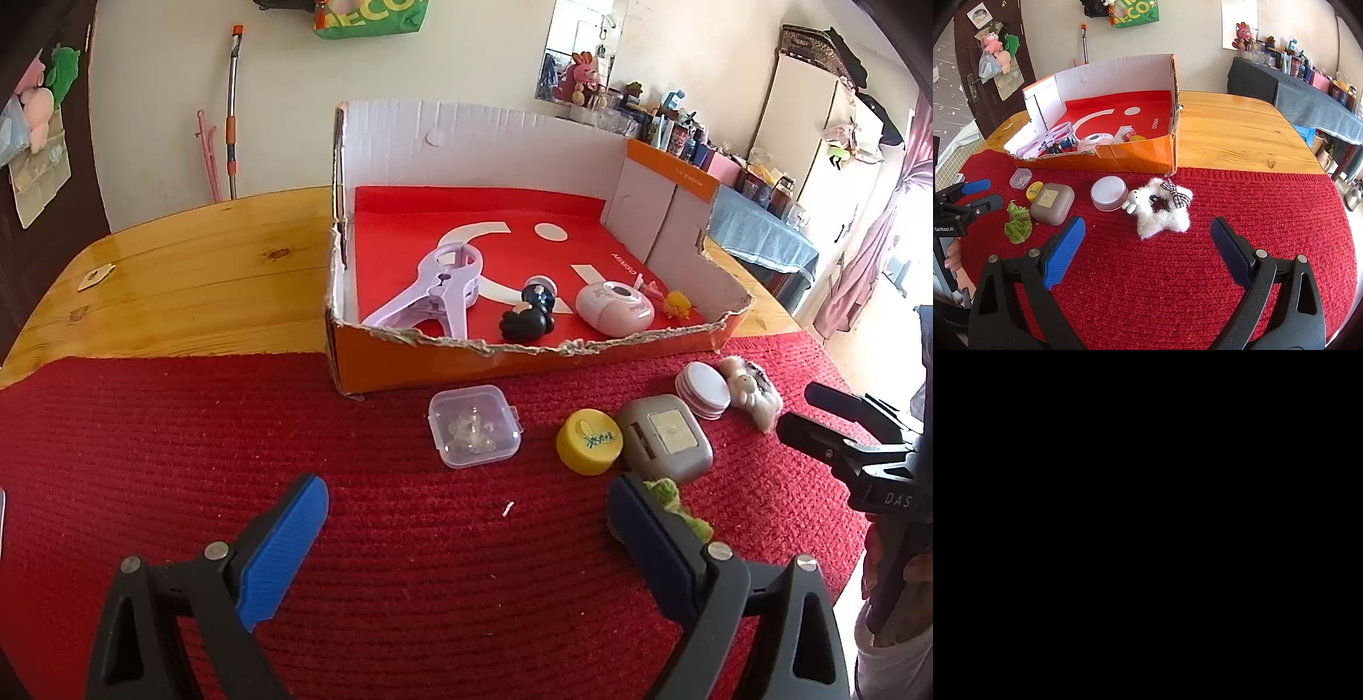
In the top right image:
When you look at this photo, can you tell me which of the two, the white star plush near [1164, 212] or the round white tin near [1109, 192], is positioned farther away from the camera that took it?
round white tin
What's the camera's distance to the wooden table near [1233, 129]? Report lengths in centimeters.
25.6
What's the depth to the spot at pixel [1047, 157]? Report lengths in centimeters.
16.5
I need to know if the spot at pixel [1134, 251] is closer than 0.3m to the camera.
yes
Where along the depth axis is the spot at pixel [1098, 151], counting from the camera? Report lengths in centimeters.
15.7
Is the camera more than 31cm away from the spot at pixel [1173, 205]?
no
